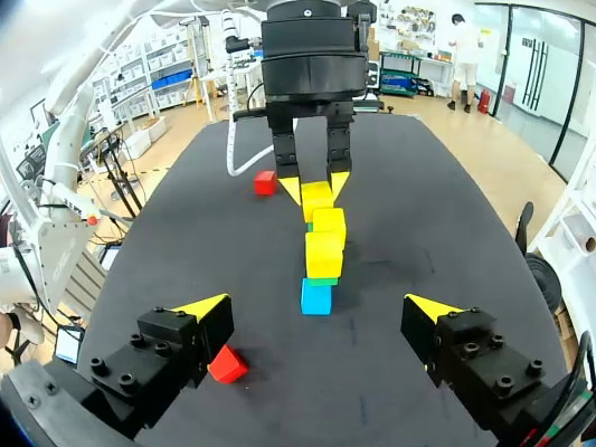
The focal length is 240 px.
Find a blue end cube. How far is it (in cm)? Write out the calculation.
Position in the image: (315, 296)
Endpoints: (301, 297), (332, 297)
Size in pixels = 332 − 301 = 31 px
True size ≈ 3.2 cm
Distance from the camera = focal length × true size ÷ size in pixels = 240 × 3.2 ÷ 31 = 24.8 cm
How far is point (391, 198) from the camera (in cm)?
38.5
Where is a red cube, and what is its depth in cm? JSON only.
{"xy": [227, 365], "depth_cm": 16.9}
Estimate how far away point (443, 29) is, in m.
2.984
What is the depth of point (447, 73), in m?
3.517
